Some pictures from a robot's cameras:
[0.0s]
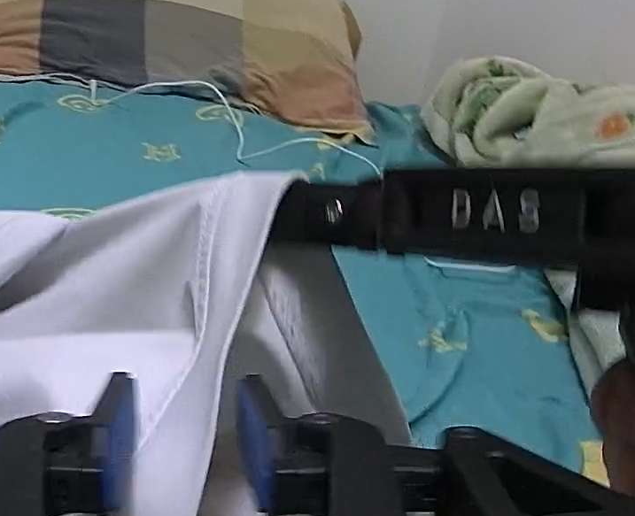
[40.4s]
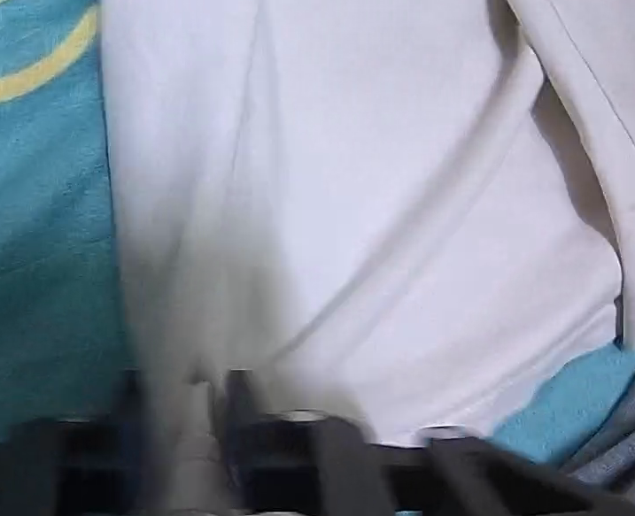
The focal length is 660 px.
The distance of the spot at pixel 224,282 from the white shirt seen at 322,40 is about 89 mm.
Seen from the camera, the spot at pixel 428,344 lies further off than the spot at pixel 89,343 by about 32 mm.
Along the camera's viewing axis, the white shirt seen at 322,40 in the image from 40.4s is 196 mm out.
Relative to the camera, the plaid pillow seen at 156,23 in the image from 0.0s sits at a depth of 1010 mm.
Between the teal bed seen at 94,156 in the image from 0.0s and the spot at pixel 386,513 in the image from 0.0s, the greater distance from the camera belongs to the teal bed seen at 94,156 in the image from 0.0s.
